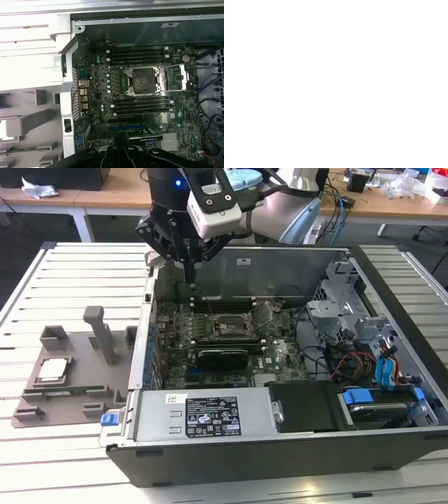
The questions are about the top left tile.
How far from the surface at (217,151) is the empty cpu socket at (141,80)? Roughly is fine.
I get 265 mm.

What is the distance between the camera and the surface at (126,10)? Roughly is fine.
Somewhere near 211 mm.

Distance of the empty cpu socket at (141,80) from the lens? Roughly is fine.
Around 358 mm.

